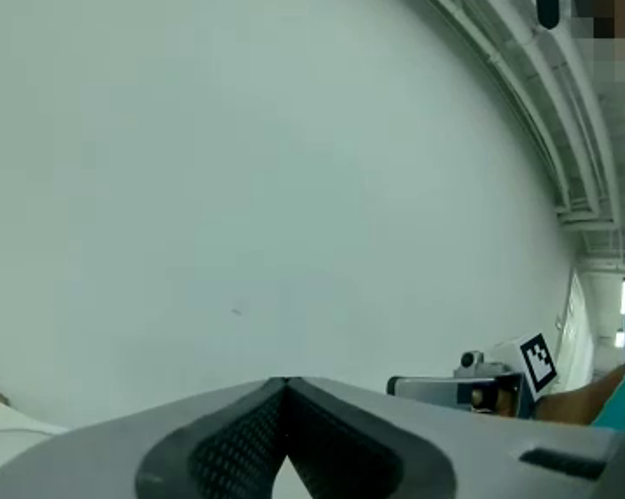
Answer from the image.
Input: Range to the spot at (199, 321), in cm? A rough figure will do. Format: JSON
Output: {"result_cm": 52}
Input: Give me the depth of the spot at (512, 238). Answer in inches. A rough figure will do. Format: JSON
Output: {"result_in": 49}
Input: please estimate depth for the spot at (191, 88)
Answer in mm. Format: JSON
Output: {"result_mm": 516}
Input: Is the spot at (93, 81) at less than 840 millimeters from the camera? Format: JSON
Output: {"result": true}
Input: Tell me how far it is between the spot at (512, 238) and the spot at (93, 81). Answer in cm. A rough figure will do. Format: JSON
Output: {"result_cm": 177}
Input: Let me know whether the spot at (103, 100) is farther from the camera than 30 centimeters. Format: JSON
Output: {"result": true}
